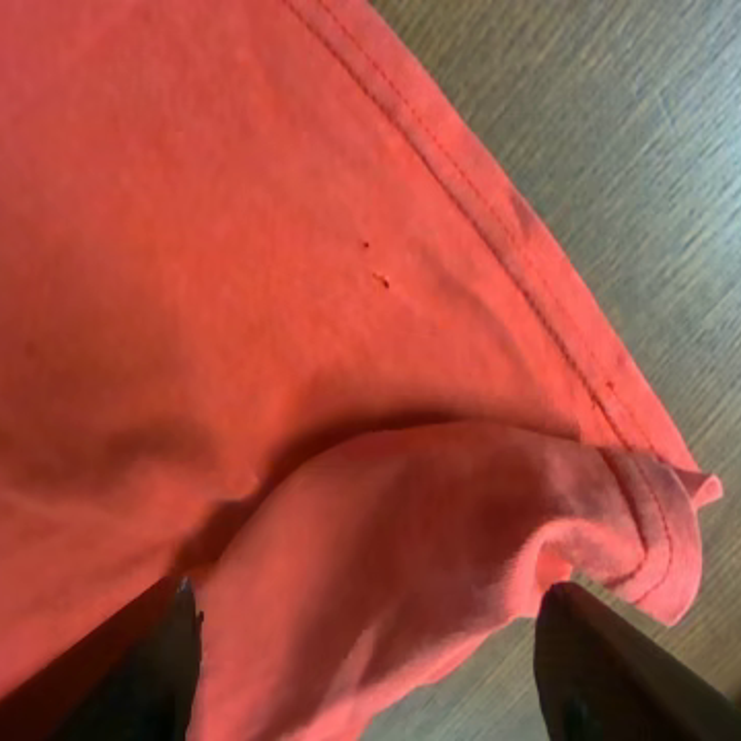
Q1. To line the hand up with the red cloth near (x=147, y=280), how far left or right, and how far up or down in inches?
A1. 2.5 to the left, 0.5 up

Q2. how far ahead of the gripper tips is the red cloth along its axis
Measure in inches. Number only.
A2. 4.5

